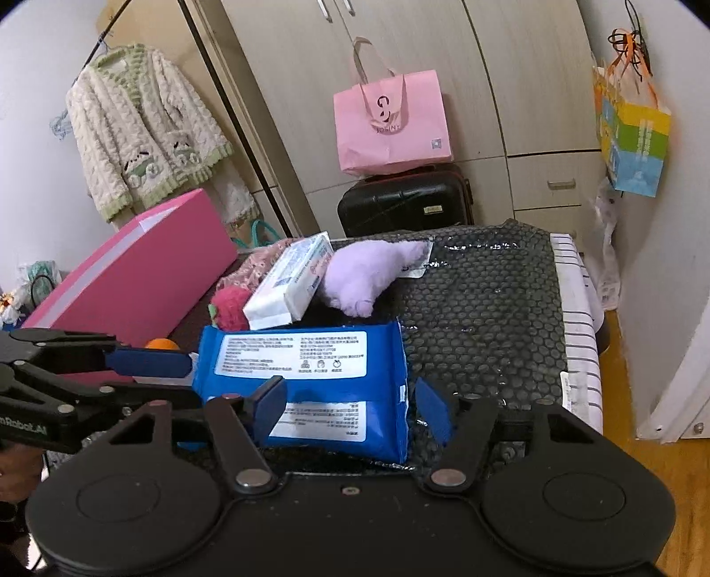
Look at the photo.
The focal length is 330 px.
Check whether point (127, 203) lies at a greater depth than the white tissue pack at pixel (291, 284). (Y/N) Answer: Y
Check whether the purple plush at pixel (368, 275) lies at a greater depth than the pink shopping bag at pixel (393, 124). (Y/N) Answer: N
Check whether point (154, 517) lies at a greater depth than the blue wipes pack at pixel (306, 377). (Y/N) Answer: N
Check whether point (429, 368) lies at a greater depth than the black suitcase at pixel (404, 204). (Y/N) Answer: N
